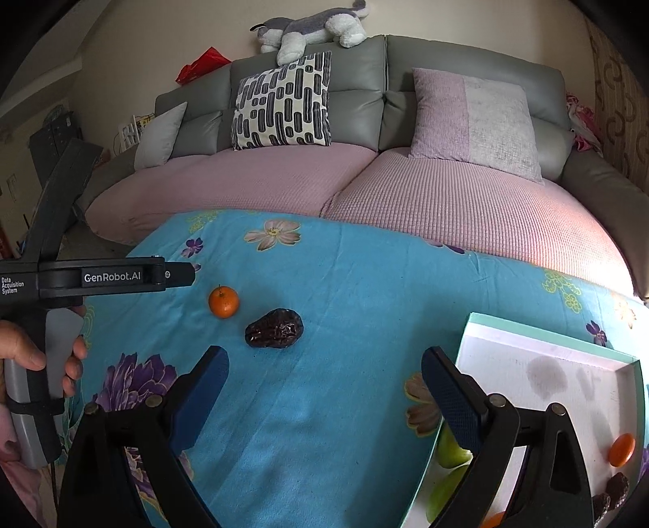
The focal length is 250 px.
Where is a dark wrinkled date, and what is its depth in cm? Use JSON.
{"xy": [280, 327], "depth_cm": 21.3}
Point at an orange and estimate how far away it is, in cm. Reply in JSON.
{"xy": [224, 299], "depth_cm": 25.2}
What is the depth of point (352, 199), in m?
0.448
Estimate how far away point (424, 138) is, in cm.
55.1
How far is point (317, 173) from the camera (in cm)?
55.8
